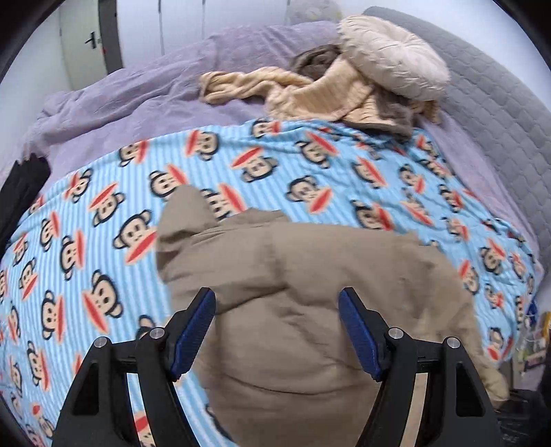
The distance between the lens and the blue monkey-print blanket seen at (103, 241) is 253 millimeters.
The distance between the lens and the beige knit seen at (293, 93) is 437 millimeters.
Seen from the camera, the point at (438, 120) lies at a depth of 463 millimeters.
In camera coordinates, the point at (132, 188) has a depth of 306 millimeters.
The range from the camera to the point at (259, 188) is 346 millimeters.
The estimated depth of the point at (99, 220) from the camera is 270 millimeters.
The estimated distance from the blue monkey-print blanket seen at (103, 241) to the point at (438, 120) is 904 millimeters.
